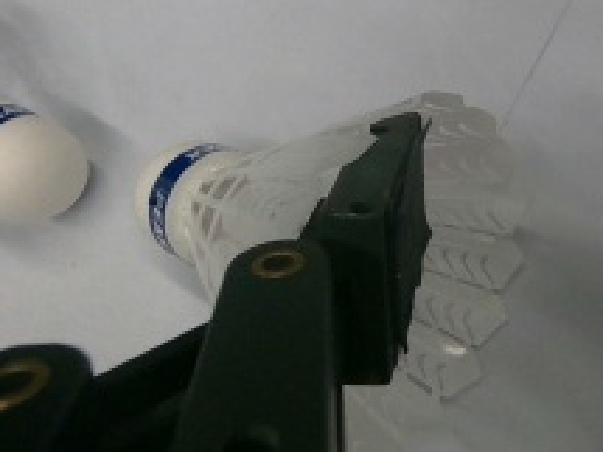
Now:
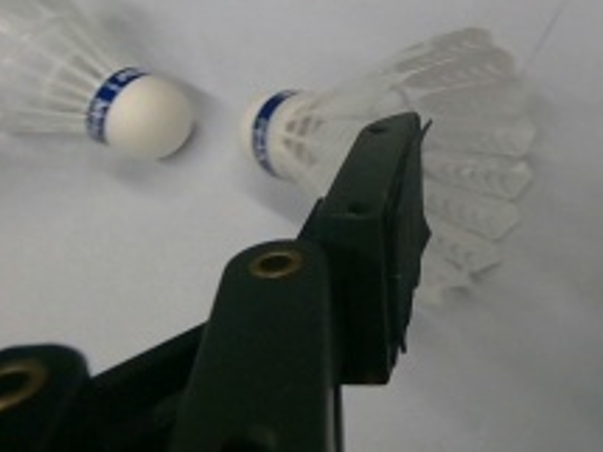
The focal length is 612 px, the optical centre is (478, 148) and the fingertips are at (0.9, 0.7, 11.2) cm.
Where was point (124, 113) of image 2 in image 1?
out of view
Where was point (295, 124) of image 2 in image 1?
[213, 186]
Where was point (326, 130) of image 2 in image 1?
[251, 194]
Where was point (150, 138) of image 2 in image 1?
[28, 197]
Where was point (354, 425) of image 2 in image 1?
out of view
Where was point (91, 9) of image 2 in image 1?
out of view
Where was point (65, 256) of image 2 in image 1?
out of view
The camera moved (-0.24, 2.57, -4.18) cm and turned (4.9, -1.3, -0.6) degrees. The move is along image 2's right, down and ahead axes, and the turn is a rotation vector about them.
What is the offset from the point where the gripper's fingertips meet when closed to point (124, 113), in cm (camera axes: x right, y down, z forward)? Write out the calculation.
Match in image 1: out of view, so can't triangulate
Depth ≈ 17.8 cm
Right of the camera = (x - centre x) × depth / focal length = (124 - 478) × 17.8 / 612 = -10.3 cm
Down from the camera = (y - centre y) × depth / focal length = (113 - 148) × 17.8 / 612 = -1.0 cm
Offset = (right, down, depth) - fingertips = (-10.3, -1.0, 17.8) - (0.9, 0.7, 11.2) = (-11.2, -1.7, 6.6) cm
Between the fingers? no
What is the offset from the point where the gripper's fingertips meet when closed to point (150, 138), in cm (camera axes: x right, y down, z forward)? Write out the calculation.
Match in image 1: (28, 197)
Lens distortion: small
Corrected for the turn = (28, 197) rotated by (-4.9, 1.3, 0.6) degrees = (44, 244)
Disparity in x = 44 - 150 = -106 px
Pixels from centre = 44 - 478 = -434 px
Depth = (focal length × move right - pixels from centre × move ahead) / disparity = (612 × (-0.24) - (-434) × (-4.18)) / (-106) = (-146.88 - 1814.12) / (-106) = -1961 / (-106) = 18.5 cm
Right of the camera = (x - centre x) × depth / focal length = (150 - 478) × 18.5 / 612 = -9.9 cm
Down from the camera = (y - centre y) × depth / focal length = (138 - 148) × 18.5 / 612 = -0.3 cm
Offset = (right, down, depth) - fingertips = (-9.9, -0.3, 18.5) - (0.9, 0.7, 11.2) = (-10.8, -1.0, 7.3) cm
Between the fingers? no
